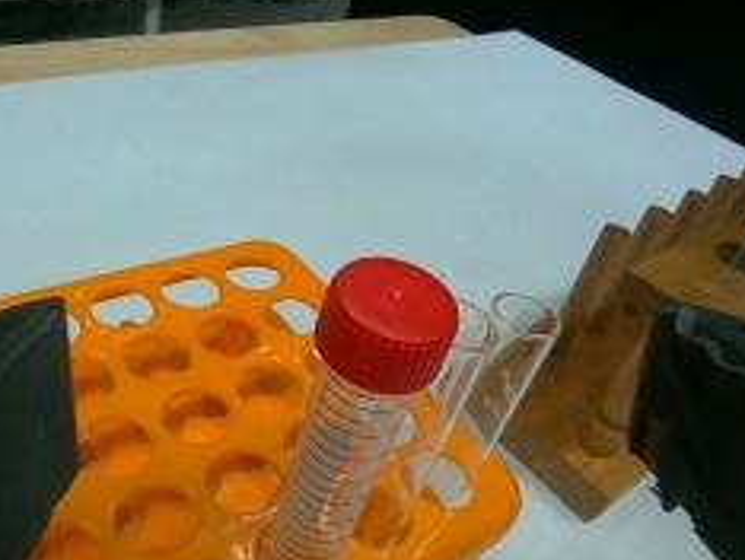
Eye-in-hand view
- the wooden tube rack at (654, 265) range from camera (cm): 20
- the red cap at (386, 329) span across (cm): 2
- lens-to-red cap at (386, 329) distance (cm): 10
